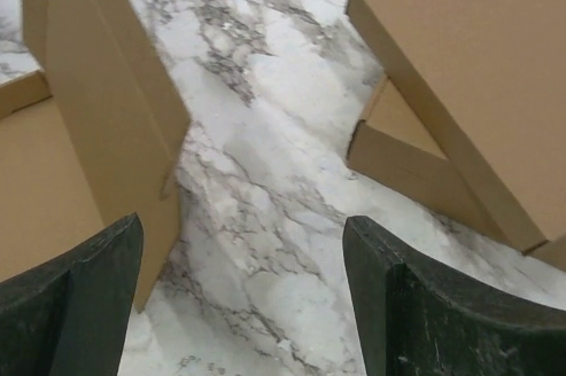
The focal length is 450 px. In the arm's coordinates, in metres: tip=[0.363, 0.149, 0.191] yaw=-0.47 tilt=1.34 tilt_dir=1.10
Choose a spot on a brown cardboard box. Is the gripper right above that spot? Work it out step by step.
Brown cardboard box: pixel (9, 177)
Going straight down, the gripper lands at: (255, 310)
Error right in the image ≈ -0.195 m
Error up in the image ≈ 0.105 m
Image right, in the arm's axes = (cos(yaw), sin(yaw)) = (cos(-0.47), sin(-0.47)) = (0.892, -0.453)
Image up, in the arm's axes = (-sin(yaw), cos(yaw)) = (0.453, 0.892)
Move = error right × image right + error up × image up = -0.195 × (0.892, -0.453) + 0.105 × (0.453, 0.892) = (-0.126, 0.182) m
Target = tip + move = (0.363, 0.149) + (-0.126, 0.182) = (0.237, 0.331) m
Length of the move = √((-0.126)² + 0.182²) = 0.221 m
Lined up (within 0.02 m)? 0.221 ≥ 0.02, so no
